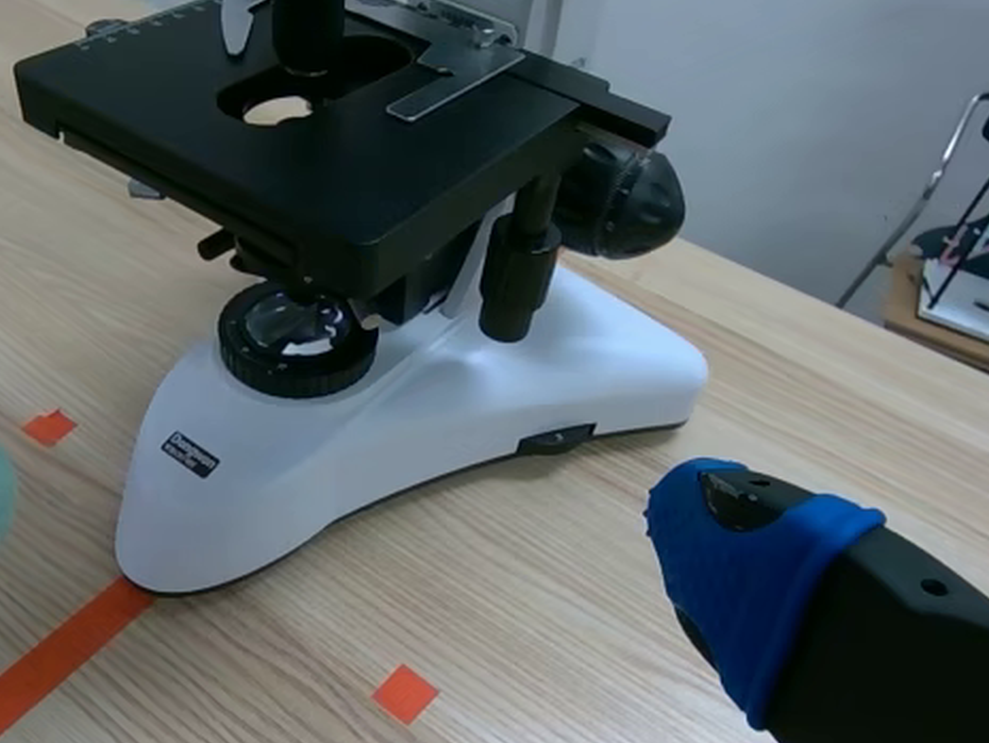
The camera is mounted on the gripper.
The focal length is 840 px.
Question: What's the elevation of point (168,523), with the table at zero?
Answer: 1.7 inches

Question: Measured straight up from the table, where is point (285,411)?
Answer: 2.8 inches

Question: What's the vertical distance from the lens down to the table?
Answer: 12.0 inches

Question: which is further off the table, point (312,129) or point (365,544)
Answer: point (312,129)

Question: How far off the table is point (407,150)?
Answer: 7.3 inches

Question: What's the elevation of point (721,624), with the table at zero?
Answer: 8.6 inches

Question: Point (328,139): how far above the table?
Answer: 7.3 inches

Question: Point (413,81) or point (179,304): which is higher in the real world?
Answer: point (413,81)

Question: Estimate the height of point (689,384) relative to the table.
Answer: 1.3 inches

